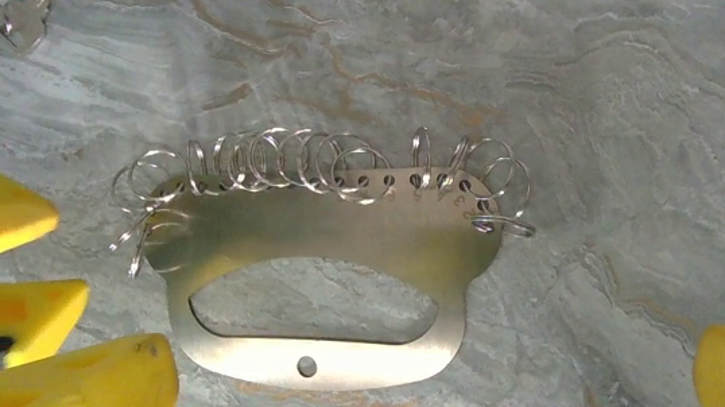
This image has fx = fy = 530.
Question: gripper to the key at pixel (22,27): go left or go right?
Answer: Left

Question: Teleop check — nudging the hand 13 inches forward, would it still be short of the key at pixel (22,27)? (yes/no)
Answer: No

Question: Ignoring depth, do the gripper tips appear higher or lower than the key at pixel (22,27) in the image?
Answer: Lower

